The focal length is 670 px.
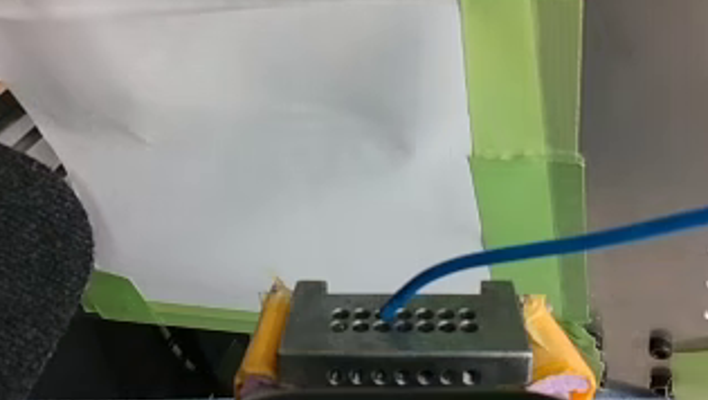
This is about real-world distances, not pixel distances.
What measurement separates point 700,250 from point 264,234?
0.209 meters

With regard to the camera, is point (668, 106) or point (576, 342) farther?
point (576, 342)

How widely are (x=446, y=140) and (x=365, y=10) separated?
0.196 feet

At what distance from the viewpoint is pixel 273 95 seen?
0.951 feet

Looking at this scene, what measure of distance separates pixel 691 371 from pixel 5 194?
0.368m

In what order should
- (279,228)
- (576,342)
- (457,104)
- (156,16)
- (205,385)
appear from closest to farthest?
(457,104) < (156,16) < (576,342) < (279,228) < (205,385)

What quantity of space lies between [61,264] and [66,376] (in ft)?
1.333

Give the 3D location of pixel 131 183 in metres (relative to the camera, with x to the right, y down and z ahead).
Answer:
(-0.123, -0.009, 0.383)

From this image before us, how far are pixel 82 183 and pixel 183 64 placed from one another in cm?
14.4

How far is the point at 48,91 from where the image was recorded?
0.366 m

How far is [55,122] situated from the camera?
0.386m

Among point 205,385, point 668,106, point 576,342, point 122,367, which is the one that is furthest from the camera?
point 205,385

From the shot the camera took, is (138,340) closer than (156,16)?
No

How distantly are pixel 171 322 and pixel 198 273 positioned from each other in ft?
0.226

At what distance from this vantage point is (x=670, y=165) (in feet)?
0.788

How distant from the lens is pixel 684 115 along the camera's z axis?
22.6 centimetres

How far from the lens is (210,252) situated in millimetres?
391

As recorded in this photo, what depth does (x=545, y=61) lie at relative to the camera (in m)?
0.229

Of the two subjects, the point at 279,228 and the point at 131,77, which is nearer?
the point at 131,77

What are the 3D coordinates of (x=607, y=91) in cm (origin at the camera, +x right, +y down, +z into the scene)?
(8.7, -3.7, 22.9)

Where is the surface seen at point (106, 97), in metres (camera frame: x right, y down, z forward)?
(-0.122, -0.050, 0.346)

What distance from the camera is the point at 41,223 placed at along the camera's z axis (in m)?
0.387

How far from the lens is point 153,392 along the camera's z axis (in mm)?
811
